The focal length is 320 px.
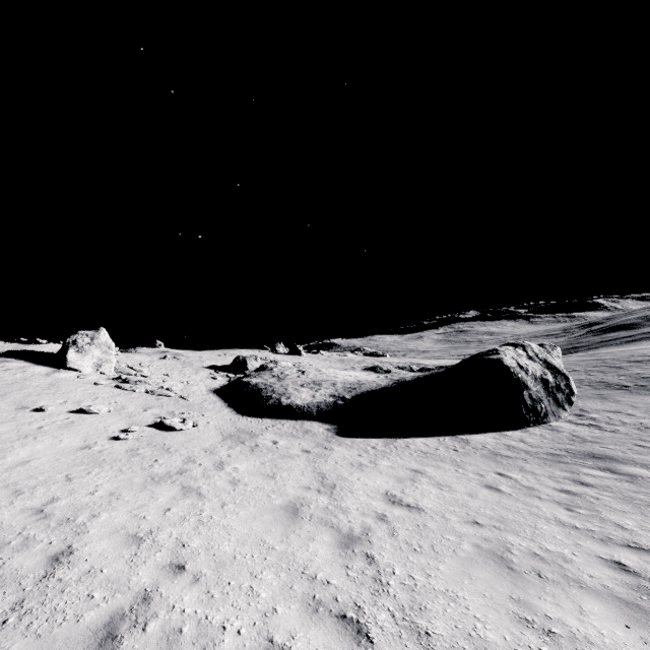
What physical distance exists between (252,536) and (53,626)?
2963 millimetres

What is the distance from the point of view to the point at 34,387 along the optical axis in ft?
56.0

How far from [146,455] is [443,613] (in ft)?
32.5

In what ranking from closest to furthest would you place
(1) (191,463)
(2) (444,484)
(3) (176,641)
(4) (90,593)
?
(3) (176,641) → (4) (90,593) → (2) (444,484) → (1) (191,463)

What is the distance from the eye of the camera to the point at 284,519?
6.93 metres

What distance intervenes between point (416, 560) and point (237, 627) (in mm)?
3109

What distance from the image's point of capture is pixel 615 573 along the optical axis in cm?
533

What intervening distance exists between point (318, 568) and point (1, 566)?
492 centimetres

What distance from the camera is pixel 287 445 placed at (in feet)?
44.3

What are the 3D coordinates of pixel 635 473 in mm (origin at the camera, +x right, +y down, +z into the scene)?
(10181, 4882, 10664)

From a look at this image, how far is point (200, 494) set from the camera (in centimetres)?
805

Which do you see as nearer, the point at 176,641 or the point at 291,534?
the point at 176,641

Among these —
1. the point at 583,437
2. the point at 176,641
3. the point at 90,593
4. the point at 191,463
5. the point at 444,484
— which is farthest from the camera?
the point at 583,437

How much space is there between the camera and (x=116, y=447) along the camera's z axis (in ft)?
37.5

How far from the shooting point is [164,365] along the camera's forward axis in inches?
1176

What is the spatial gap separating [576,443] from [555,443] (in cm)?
87

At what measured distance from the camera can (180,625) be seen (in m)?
4.01

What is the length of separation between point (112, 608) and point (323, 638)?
9.07 ft

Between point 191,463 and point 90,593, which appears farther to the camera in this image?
point 191,463

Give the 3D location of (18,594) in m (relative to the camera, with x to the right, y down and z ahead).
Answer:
(-4.19, 3.69, 4.45)

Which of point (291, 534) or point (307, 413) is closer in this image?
point (291, 534)

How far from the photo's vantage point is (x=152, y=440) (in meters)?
12.6

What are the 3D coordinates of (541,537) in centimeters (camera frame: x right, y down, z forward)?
(433, 425, 649)
